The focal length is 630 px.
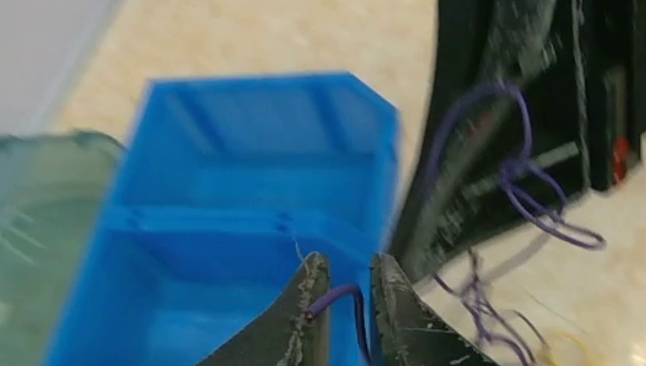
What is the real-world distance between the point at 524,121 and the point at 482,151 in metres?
0.02

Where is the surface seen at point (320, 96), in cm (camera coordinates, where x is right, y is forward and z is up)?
(-0.2, 58.0, 7.9)

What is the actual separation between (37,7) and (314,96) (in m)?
0.44

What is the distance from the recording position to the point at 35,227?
715mm

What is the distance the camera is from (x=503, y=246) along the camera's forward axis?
1.822 feet

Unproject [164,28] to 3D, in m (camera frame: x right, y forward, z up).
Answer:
(-0.209, 0.839, 0.205)

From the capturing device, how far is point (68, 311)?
0.50 m

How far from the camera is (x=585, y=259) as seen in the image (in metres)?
0.53

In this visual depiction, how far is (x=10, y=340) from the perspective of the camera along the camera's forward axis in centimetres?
64.2

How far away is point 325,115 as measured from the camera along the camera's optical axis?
1.979 feet

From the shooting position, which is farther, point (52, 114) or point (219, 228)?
point (52, 114)

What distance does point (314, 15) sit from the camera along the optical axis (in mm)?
779

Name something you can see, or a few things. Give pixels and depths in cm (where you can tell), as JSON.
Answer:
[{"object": "blue bin", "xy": [262, 144], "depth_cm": 66.5}, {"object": "purple strand", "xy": [337, 294]}]

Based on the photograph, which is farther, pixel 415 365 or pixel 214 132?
pixel 214 132

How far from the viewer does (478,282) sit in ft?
1.78

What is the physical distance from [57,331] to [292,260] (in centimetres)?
19.2

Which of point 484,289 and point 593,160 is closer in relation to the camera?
point 593,160

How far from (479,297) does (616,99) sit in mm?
349
